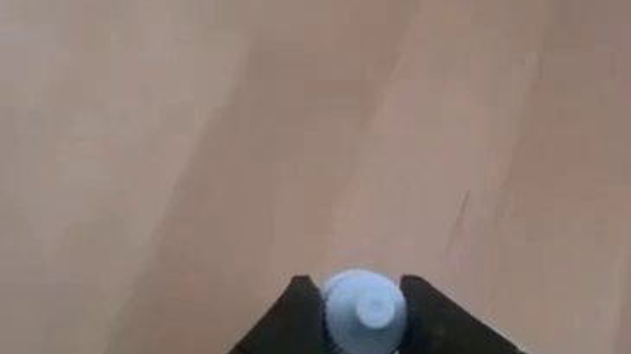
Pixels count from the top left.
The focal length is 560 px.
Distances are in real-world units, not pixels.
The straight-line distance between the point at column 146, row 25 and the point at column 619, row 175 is 16.3 centimetres.
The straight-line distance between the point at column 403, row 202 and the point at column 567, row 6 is 10.4 centimetres.
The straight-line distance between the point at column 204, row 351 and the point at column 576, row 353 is 10.9 centimetres.
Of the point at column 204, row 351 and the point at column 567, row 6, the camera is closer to the point at column 204, row 351.
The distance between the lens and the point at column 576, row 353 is 16.4 centimetres.
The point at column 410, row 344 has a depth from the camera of 8.7 centimetres.
